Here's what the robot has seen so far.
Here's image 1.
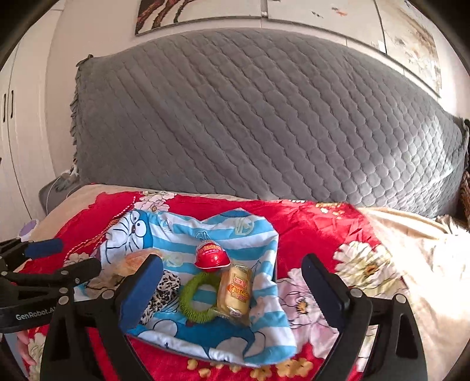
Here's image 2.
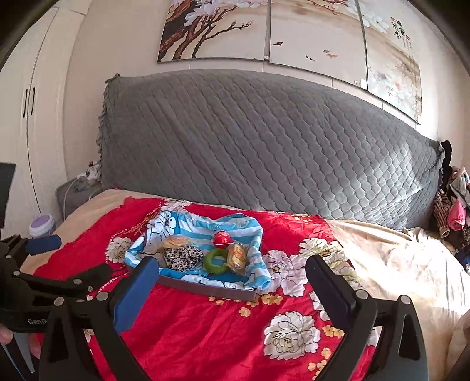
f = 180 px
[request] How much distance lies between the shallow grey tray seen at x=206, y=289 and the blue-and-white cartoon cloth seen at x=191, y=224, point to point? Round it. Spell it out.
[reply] twenty-four centimetres
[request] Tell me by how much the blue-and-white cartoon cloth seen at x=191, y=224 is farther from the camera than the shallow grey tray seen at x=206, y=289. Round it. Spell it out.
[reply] twenty centimetres
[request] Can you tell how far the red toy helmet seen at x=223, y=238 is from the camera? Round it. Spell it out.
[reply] forty-five centimetres
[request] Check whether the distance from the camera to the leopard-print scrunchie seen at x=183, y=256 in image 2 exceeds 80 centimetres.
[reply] no
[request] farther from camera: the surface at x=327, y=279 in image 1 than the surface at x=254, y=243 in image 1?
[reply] no
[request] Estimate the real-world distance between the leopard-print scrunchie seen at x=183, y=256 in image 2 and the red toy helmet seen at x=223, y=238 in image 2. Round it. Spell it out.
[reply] twelve centimetres
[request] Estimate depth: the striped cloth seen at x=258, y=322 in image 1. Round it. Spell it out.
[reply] seventeen centimetres
